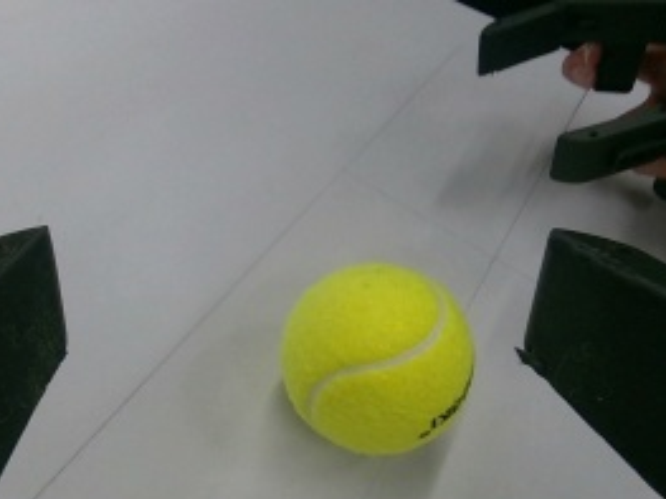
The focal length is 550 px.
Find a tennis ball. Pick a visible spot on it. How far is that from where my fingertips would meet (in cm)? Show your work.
Where the fingertips would meet: at (284, 280), depth: about 10.8 cm
Tennis ball: at (378, 343), depth: about 16.7 cm
Forward = object depth - fingertip depth = 16.7 - 10.8 = 5.9 cm
Right of the fingertips: about 3.1 cm
Down from the fingertips: about 1.6 cm
Distance = sqrt(forward^2 + right^2 + down^2) = sqrt(5.9^2 + 3.1^2 + 1.6^2) = 6.9 cm
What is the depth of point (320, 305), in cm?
18.1
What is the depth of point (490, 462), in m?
0.217
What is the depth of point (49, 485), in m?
0.184
